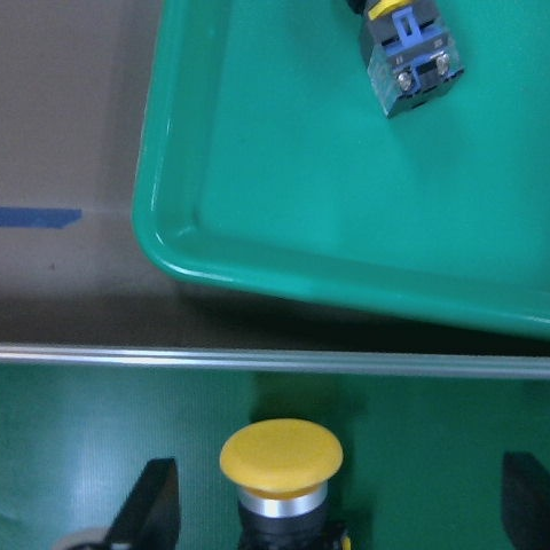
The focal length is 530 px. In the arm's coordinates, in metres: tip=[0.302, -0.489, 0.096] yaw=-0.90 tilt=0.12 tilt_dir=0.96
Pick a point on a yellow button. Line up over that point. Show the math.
Yellow button: at (280, 457)
Where the gripper would land: (333, 441)
Gap right in the image ≈ -0.018 m
Gap up in the image ≈ -0.004 m
Image right, in the arm's axes = (cos(yaw), sin(yaw)) = (cos(-0.90), sin(-0.90)) = (0.622, -0.783)
Image up, in the arm's axes = (-sin(yaw), cos(yaw)) = (0.783, 0.622)
Move = gap right × image right + gap up × image up = -0.018 × (0.622, -0.783) + (-0.004) × (0.783, 0.622) = (-0.014, 0.012) m
New position = tip + move = (0.302, -0.489) + (-0.014, 0.012) = (0.288, -0.477) m
Distance to move = √((-0.014)² + 0.012²) = 0.018 m
Lined up before the move (within 0.02 m)? 0.018 < 0.02, so yes
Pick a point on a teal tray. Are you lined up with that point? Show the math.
Teal tray: at (496, 209)
Where the gripper would land: (333, 441)
Gap right in the image ≈ 0.080 m
Gap up in the image ≈ 0.087 m
Image right, in the arm's axes = (cos(yaw), sin(yaw)) = (cos(-0.90), sin(-0.90)) = (0.622, -0.783)
Image up, in the arm's axes = (-sin(yaw), cos(yaw)) = (0.783, 0.622)
Move = gap right × image right + gap up × image up = 0.080 × (0.622, -0.783) + 0.087 × (0.783, 0.622) = (0.118, -0.009) m
New position = tip + move = (0.302, -0.489) + (0.118, -0.009) = (0.420, -0.498) m
Distance to move = √(0.118² + (-0.009)²) = 0.118 m
Lined up (within 0.02 m)? 0.118 ≥ 0.02, so no
